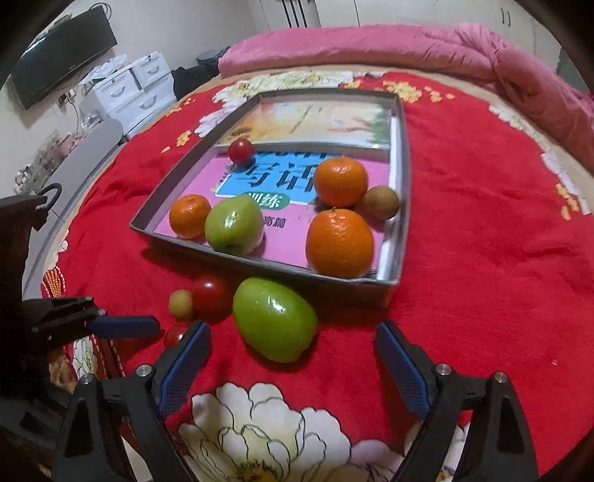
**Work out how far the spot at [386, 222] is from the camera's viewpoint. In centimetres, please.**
15.7

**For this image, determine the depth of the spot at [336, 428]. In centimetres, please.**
9.7

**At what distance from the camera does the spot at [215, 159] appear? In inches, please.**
10.0

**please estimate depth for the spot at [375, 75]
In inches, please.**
12.6

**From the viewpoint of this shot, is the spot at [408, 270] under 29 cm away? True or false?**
True

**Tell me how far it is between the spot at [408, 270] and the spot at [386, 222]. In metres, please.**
0.042

